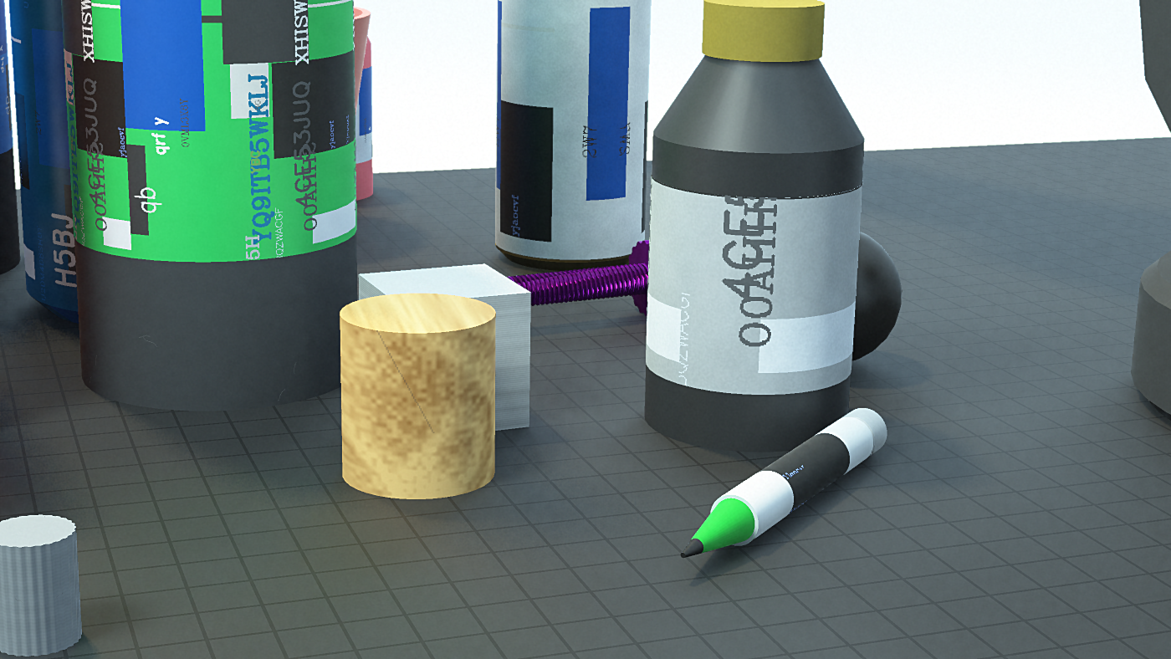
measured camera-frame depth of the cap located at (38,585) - 0.345 m
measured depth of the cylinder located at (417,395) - 0.424 m
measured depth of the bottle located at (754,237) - 0.452 m
